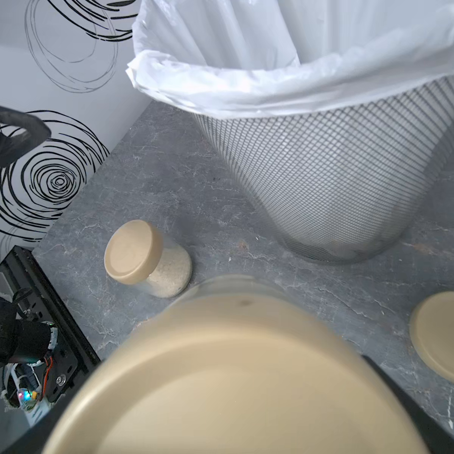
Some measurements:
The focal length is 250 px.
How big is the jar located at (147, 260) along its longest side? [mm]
I'd say 127 millimetres.
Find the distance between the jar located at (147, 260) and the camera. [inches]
That's 13 inches.
